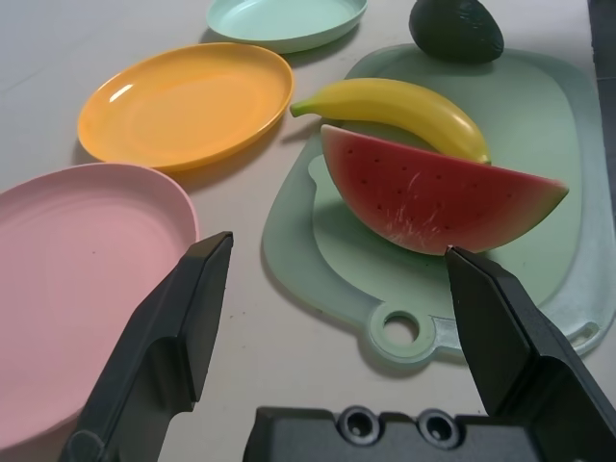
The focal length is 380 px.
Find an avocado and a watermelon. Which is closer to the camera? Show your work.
Avocado: pixel (454, 31), depth ≈ 35.0 cm
Watermelon: pixel (428, 201), depth ≈ 20.5 cm
Depths: 20.5 < 35.0
Closer to the camera: watermelon
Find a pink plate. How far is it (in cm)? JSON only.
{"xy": [92, 235], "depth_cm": 27.6}
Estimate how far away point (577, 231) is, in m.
0.233
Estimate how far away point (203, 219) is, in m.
0.280
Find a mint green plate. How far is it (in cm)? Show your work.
Position in the image: (283, 26)
Edge pixels: (210, 26), (352, 26)
Size in pixels = 352 − 210 = 142 px
Actual size ≈ 17.1 cm
Distance = focal length × actual size / size in pixels = 380 × 17.1 / 142 = 45.8 cm
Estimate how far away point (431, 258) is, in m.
0.229
